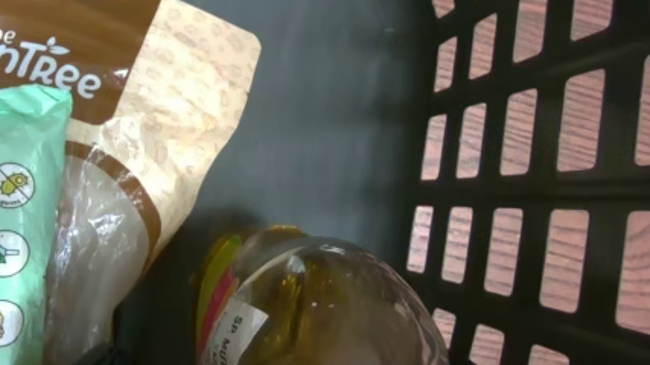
> How far does the camera sit from the spot at pixel column 207, row 187?
192 mm
> Given 370 mm, is the spot at pixel column 384, row 43 nearer the camera than that?
yes
> Work out how far the spot at pixel column 608, row 250 is from the camera's viewpoint.
122 mm
> Would you say the spot at pixel column 121, row 37 lies more than 370 mm from where the camera is?
no
> Between the spot at pixel column 49, row 125 and the spot at pixel column 381, row 206, what's closest to the camera?
the spot at pixel column 49, row 125
> For this image, is the spot at pixel column 8, row 303 less than 80 mm away from the camera?
no
